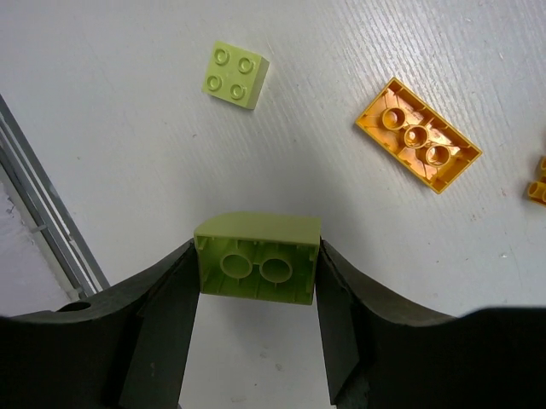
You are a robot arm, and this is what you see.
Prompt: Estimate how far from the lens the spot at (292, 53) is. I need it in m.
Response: The distance between the lens and the spot at (292, 53) is 0.210 metres.

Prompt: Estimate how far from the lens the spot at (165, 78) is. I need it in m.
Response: The distance between the lens and the spot at (165, 78) is 0.232 metres.

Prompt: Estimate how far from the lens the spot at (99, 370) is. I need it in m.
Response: The distance between the lens and the spot at (99, 370) is 0.061 metres.

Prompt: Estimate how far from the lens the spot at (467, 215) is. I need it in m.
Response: The distance between the lens and the spot at (467, 215) is 0.209 metres.

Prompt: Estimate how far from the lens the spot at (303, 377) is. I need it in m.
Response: The distance between the lens and the spot at (303, 377) is 0.263 metres.

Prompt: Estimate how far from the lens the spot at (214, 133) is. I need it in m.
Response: The distance between the lens and the spot at (214, 133) is 0.233 metres.

